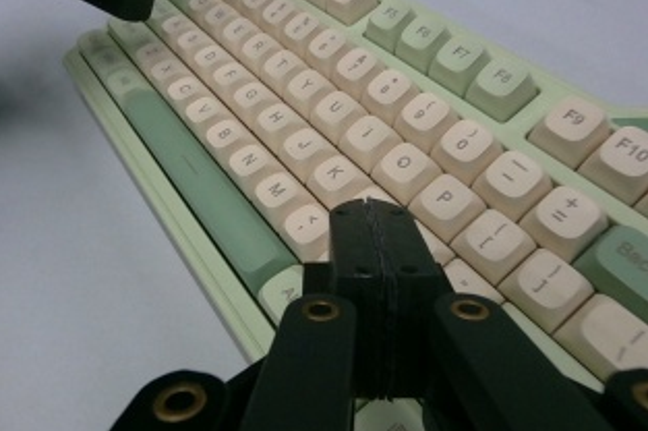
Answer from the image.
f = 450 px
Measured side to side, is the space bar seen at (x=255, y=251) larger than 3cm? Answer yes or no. no
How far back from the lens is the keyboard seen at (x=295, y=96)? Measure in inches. 7.0in
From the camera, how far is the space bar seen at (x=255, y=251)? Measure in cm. 14.4cm
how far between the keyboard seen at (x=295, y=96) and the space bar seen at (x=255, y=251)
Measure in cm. 6.8cm
